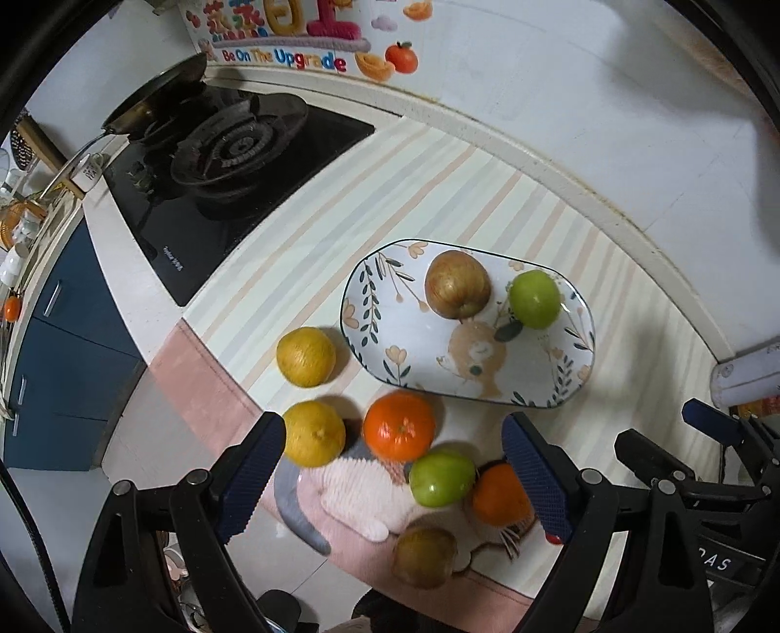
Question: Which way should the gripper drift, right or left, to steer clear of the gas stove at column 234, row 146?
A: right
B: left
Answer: A

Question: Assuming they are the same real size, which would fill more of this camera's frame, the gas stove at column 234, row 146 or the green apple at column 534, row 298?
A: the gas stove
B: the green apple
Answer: B

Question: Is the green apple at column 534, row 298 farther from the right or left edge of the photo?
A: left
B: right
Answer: A

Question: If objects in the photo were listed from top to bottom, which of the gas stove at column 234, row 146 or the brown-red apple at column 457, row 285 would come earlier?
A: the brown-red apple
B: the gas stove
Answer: B

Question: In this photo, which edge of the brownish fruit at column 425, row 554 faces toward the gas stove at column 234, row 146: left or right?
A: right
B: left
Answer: B

